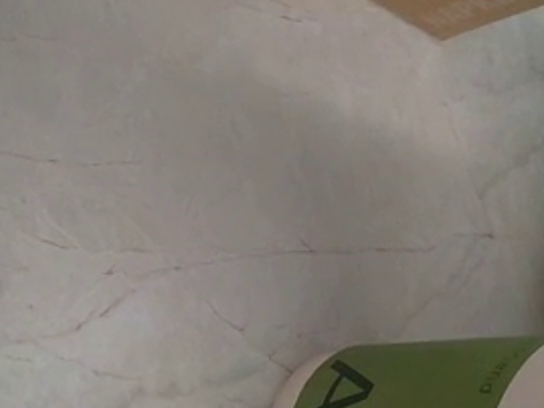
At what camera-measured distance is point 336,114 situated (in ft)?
0.941

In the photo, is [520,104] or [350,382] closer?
[350,382]

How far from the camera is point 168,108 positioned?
0.804 feet

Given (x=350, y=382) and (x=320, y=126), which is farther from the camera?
(x=320, y=126)

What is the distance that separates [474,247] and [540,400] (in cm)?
15.8

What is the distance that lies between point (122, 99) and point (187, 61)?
27 millimetres

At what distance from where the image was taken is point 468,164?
0.327 metres

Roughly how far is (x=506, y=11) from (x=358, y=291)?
0.371 feet

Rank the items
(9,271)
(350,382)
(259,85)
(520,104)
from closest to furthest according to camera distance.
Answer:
1. (9,271)
2. (350,382)
3. (259,85)
4. (520,104)

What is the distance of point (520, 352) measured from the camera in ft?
0.626

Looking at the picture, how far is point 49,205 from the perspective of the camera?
21.9 cm

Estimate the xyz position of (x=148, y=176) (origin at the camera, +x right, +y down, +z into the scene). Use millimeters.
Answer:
(-37, -8, 239)

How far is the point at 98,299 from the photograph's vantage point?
8.86 inches

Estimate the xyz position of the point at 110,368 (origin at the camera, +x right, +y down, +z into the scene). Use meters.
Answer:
(-0.047, 0.048, 0.225)

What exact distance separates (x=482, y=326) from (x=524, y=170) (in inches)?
2.86

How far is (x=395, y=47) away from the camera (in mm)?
308

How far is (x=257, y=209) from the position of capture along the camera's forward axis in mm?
262

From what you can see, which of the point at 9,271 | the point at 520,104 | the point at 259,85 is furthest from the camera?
the point at 520,104

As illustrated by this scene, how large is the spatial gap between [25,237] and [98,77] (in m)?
0.052

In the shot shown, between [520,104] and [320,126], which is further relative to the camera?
[520,104]

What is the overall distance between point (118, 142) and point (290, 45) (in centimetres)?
7.6

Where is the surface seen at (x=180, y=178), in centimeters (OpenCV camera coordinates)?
(-2.8, -0.8, 24.6)

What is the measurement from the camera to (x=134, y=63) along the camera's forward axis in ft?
0.786
